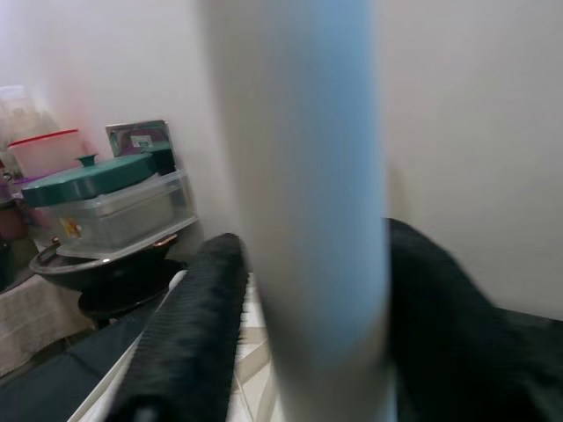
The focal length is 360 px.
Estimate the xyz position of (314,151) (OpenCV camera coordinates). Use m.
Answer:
(0.005, -0.010, 0.059)

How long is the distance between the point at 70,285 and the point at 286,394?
84.3 cm

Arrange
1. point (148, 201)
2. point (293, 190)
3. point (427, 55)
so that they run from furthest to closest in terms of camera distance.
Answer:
point (148, 201)
point (427, 55)
point (293, 190)

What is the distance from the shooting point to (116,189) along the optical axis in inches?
29.72

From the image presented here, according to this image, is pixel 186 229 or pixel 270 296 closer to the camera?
pixel 270 296

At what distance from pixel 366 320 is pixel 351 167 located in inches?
1.18

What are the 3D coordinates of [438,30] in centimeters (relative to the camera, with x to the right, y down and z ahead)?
(19.1, -22.8, 44.5)

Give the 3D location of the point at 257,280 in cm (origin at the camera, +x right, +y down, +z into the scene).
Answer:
(-0.6, 1.4, 7.3)

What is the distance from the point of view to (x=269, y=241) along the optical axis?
0.217ft

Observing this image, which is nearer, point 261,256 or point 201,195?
point 261,256

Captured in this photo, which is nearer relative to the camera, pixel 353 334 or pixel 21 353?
pixel 353 334

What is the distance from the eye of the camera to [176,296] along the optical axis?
6.7cm

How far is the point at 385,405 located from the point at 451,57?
476mm

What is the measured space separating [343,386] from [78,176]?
78.5 cm

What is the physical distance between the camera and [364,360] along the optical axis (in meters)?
0.072

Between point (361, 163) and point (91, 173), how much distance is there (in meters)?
0.786

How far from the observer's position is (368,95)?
0.061m

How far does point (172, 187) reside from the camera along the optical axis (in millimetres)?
863

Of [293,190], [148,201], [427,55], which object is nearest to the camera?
[293,190]

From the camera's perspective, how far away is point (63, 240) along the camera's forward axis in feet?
2.794

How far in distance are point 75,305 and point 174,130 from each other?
0.503 m

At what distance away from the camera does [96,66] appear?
827 mm

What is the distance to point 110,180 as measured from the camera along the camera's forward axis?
2.444 ft
